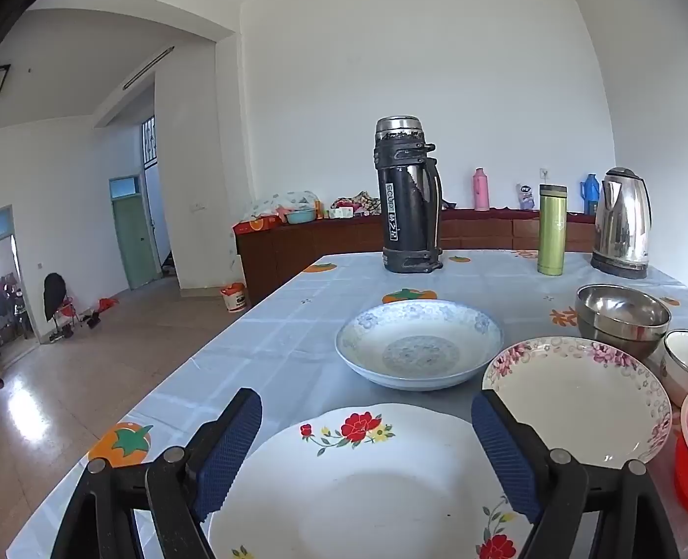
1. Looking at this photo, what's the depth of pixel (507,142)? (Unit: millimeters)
Approx. 2134 mm.
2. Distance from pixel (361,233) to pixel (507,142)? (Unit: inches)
Approx. 59.3 in.
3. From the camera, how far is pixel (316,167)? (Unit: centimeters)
Approx. 277.5 cm.
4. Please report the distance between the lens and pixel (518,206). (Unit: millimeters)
Approx. 2263 mm.
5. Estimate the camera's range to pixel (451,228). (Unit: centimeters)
Approx. 216.4 cm.
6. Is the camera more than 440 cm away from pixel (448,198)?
No.
